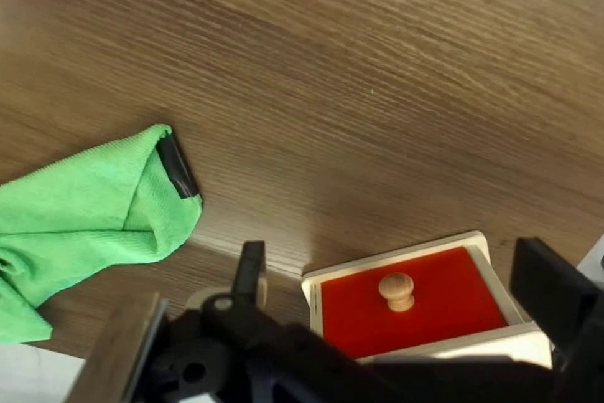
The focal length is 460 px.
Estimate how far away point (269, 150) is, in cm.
33.1
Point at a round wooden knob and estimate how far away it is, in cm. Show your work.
Position in the image: (395, 287)
Opposite edges: (395, 273), (396, 311)
Size in the image = √((396 - 395)² + (311 - 273)²) = 38 px
Real size ≈ 2.6 cm
Depth = focal length × real size / size in the image = 460 × 2.6 / 38 = 31.5 cm
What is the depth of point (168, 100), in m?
0.319
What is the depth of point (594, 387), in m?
0.078
